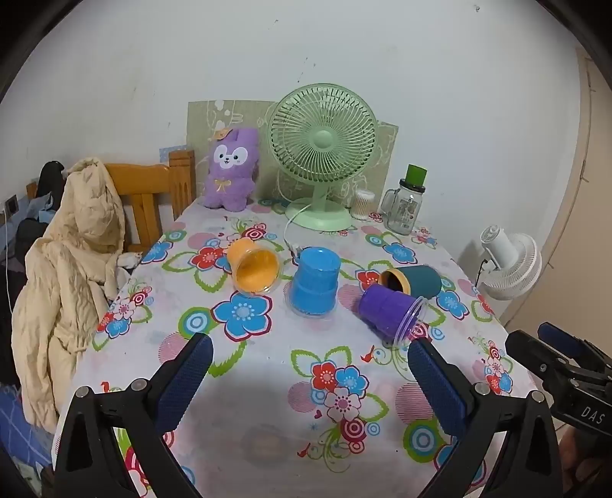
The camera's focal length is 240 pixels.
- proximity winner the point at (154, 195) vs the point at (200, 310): the point at (200, 310)
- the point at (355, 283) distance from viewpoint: 40 cm
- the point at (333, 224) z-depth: 55 cm
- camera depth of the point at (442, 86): 47 cm
